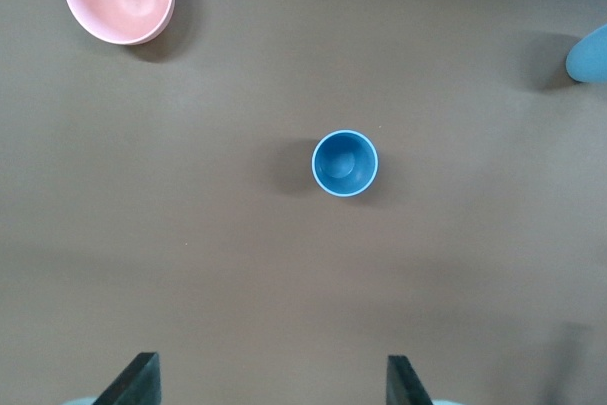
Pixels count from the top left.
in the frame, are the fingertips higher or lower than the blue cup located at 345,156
Lower
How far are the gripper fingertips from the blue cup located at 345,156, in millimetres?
Around 430 mm
